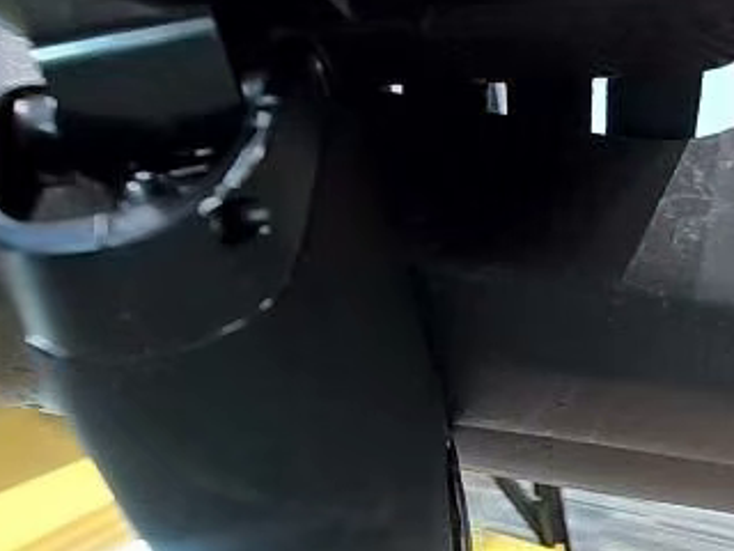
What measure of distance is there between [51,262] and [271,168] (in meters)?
0.020

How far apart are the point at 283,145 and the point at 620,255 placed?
0.144ft

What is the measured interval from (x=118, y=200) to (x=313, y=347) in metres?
0.022

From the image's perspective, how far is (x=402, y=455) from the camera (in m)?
0.074

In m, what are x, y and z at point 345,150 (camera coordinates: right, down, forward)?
(-0.002, -0.011, 0.064)

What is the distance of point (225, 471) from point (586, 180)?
0.056 metres

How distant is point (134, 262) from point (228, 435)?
0.064 feet

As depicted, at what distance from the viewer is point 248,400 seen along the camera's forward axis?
0.225 ft

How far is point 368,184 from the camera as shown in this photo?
6.7cm

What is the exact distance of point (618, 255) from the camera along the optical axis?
80 millimetres

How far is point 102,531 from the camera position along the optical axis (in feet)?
1.951

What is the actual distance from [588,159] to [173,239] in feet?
0.190

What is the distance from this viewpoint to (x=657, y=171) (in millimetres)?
91

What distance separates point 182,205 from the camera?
6.0 cm

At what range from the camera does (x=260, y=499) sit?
0.073 meters

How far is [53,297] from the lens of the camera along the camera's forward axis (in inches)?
2.57

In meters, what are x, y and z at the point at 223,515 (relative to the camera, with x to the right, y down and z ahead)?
(-0.014, 0.024, 0.074)

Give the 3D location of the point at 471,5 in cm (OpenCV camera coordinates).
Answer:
(0.9, -2.4, 5.9)
